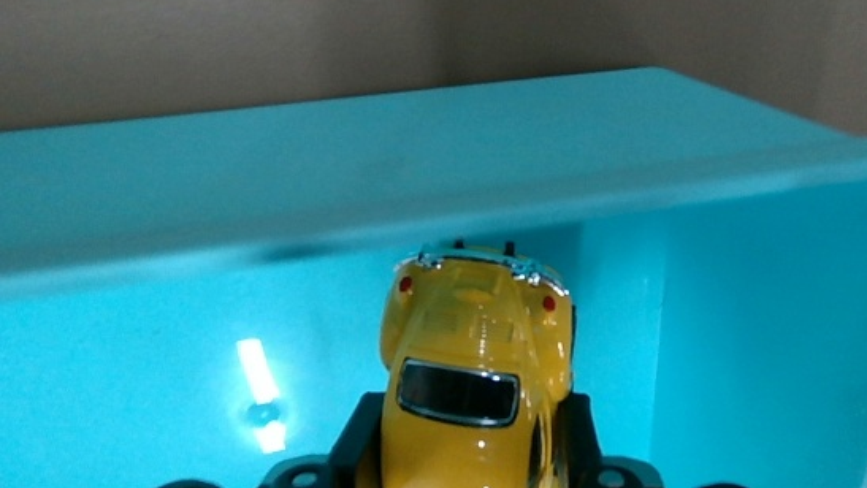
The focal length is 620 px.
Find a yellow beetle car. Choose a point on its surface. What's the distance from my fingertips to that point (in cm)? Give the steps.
Where the fingertips would meet: at (473, 427), depth ≈ 16.4 cm
Yellow beetle car: at (473, 419), depth ≈ 13.2 cm
Ahead = object depth - fingertip depth = 13.2 - 16.4 = -3.2 cm
Right of the fingertips ≈ 0.2 cm
Down from the fingertips ≈ -1.4 cm
Distance = √(ahead² + right² + down²) = √((-3.2)² + 0.2² + (-1.4)²) = 3.5 cm
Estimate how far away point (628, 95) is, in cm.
15.9
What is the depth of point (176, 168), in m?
0.12
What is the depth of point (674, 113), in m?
0.14
